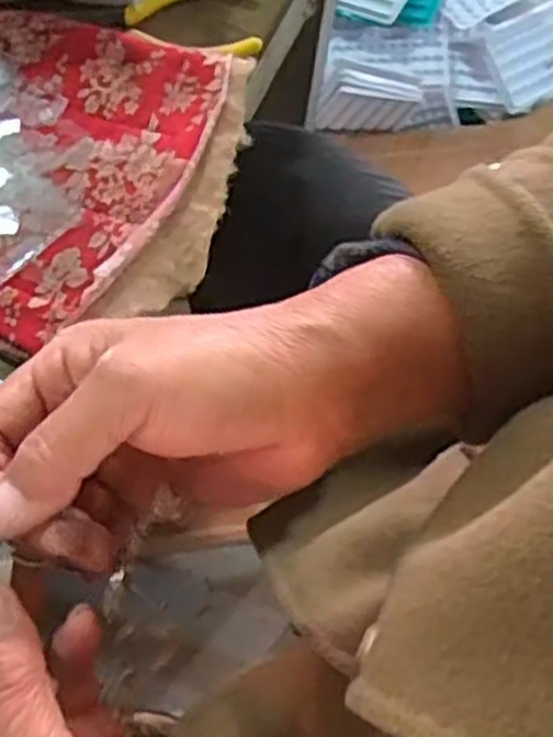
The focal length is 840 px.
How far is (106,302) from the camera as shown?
37.2cm

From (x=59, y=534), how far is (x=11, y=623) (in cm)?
2.7

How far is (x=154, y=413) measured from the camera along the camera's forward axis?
0.241 metres

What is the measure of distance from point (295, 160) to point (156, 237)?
0.423ft

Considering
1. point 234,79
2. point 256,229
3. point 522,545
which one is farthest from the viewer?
point 256,229

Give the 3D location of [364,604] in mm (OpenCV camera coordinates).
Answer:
(38, 104, 385)

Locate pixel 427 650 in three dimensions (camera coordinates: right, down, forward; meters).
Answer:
(0.038, 0.071, 0.222)

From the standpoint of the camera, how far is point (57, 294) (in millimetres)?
368

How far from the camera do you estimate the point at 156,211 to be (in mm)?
381

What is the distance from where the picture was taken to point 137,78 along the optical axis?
1.318ft

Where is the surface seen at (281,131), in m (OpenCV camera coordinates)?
(0.003, -0.140, 0.488)

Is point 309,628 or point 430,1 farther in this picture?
point 430,1

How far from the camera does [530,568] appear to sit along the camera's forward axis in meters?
0.205

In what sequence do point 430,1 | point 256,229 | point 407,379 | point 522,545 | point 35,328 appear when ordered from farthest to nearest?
point 430,1
point 256,229
point 35,328
point 407,379
point 522,545

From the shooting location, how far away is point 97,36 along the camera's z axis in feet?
1.323

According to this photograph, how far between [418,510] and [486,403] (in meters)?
0.115

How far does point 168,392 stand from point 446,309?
94 millimetres

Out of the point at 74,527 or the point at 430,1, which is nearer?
the point at 74,527

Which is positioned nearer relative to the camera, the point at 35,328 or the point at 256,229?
the point at 35,328

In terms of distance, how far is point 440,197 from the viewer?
0.938 feet

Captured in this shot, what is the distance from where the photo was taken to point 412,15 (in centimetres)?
87.2

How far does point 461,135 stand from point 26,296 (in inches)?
26.62

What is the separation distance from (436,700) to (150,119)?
289mm
